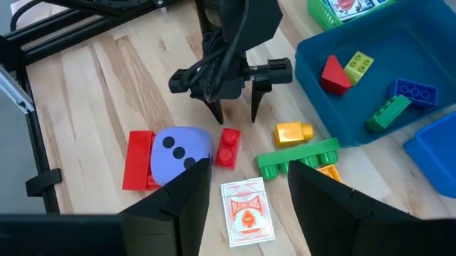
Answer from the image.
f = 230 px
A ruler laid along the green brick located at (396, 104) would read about 0.074 m.
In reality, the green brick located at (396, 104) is 0.026 m wide.
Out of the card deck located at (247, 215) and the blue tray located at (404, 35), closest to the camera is the card deck.
